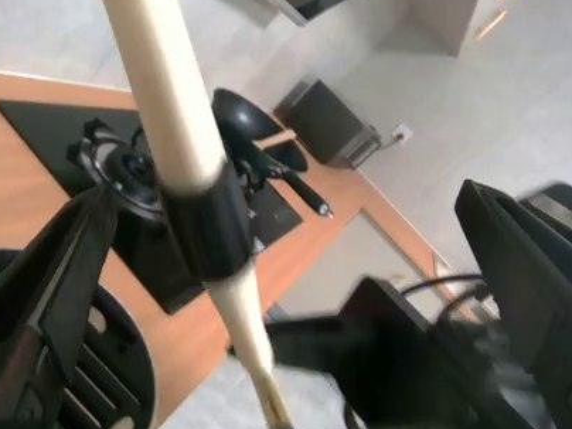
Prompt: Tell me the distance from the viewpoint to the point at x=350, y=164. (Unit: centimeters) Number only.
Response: 189.6

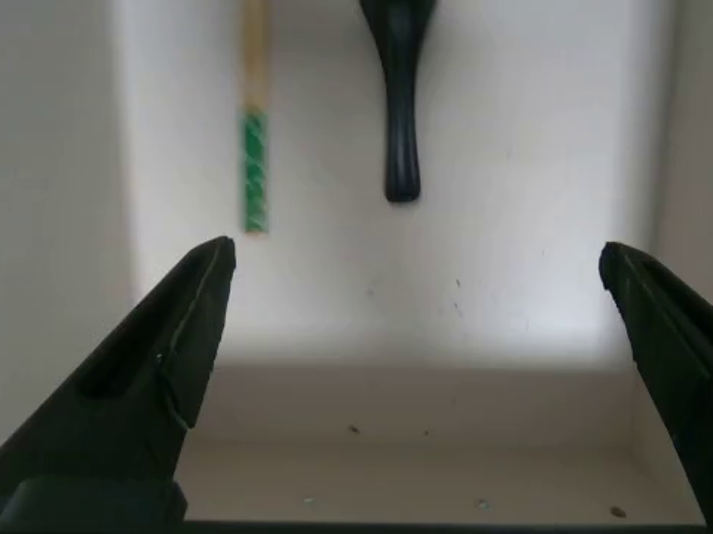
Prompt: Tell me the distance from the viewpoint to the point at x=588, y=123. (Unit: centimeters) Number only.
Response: 29.0

